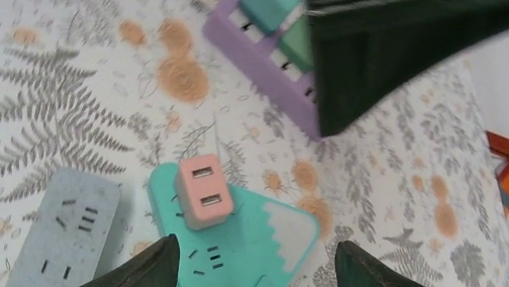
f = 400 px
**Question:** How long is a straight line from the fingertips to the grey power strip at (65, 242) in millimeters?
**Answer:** About 153 millimeters.

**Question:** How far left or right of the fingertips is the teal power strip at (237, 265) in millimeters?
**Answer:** Left by 16 millimeters.

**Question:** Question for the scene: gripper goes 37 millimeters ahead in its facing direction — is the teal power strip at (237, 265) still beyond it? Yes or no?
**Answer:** Yes.

